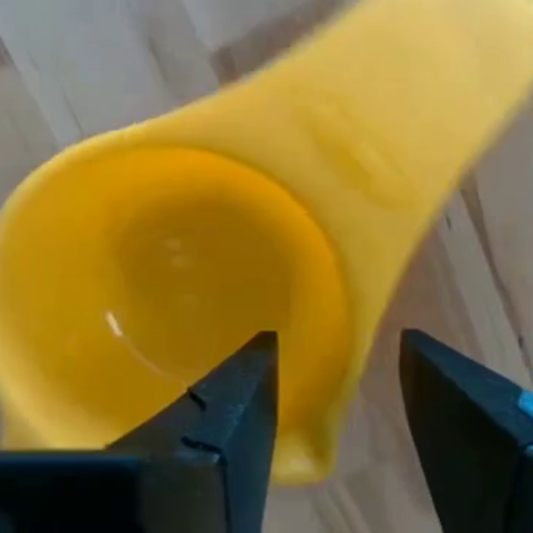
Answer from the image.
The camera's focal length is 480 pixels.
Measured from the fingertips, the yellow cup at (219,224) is 4.2 centimeters away.
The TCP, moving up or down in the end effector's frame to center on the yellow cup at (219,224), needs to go 2.5 centimeters up.
